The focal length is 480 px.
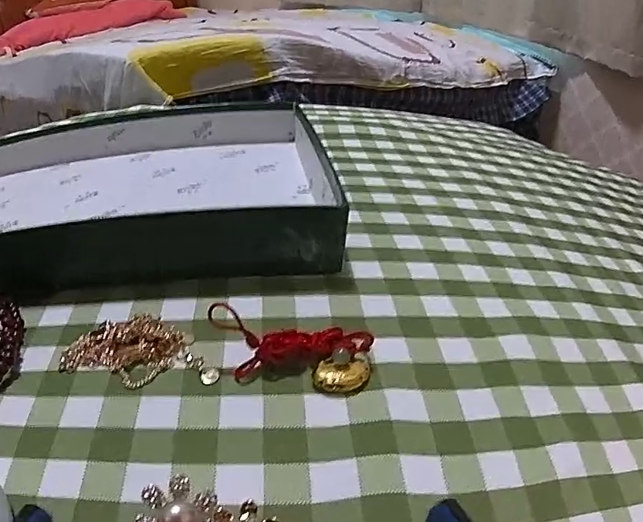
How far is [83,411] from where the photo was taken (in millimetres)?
144

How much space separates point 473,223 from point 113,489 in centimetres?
25.0

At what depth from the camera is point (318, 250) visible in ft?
0.716

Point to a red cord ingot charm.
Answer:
[318, 358]

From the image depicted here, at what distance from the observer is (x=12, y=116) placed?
1024 millimetres

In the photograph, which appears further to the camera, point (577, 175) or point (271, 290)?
point (577, 175)

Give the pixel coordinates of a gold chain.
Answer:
[133, 350]

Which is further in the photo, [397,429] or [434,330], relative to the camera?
[434,330]

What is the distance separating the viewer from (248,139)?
390 millimetres

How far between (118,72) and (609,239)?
600 mm

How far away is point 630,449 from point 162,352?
18.9 cm

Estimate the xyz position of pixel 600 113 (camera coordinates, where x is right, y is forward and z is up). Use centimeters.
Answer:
(97.2, 138.3, 56.7)

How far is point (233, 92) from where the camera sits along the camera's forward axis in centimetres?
67.8

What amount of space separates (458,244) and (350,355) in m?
0.124

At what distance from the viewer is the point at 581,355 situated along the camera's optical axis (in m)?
0.190

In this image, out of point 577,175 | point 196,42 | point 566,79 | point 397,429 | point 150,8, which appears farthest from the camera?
point 150,8

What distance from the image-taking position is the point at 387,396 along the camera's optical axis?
16.1 centimetres

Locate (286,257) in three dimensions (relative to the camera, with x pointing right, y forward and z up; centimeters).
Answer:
(-1.6, 21.8, 0.1)

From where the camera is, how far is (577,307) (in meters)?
0.223
